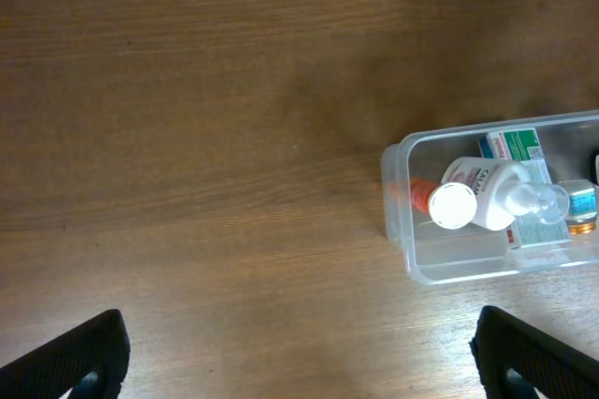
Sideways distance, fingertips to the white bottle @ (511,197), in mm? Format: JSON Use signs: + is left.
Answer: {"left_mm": -163}
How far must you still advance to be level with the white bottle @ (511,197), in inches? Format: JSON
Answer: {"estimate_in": 7.2}
